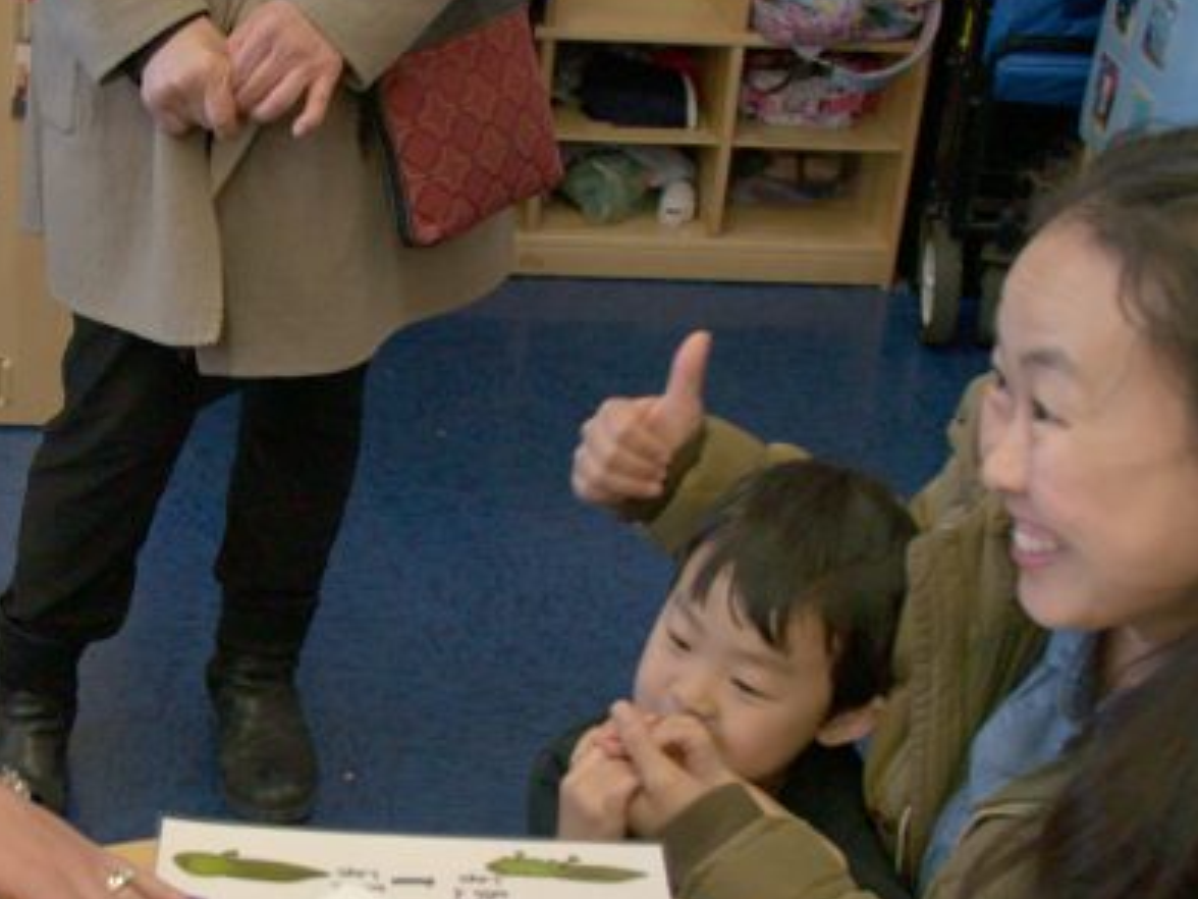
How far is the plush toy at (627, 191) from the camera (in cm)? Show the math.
Endpoints: (556, 191), (697, 191)
Actual span ≈ 27.8 cm
Span in the image = 697 - 556 = 141 px
Focal length ≈ 2000 px
Distance = focal length · actual span / span in the image = 2000 · 27.8 / 141 = 394.3 cm
